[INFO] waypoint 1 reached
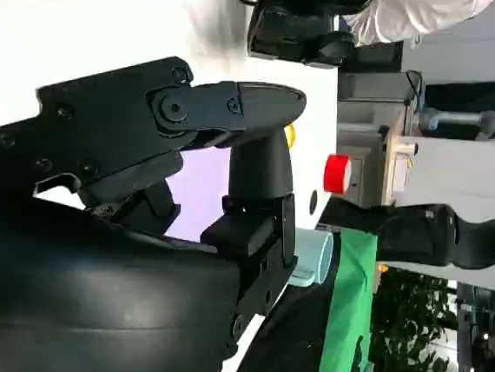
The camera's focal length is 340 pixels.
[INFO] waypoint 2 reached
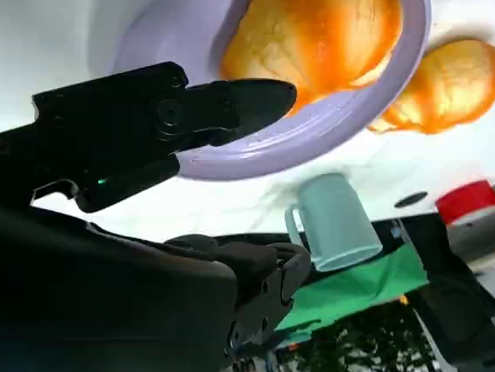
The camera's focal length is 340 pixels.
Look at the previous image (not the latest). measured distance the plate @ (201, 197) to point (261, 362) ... 71.5 cm
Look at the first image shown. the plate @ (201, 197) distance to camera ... 35.0 cm
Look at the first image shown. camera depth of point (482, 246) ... 133.3 cm
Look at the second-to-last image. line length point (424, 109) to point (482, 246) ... 133.1 cm
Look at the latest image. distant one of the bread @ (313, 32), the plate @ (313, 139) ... the plate
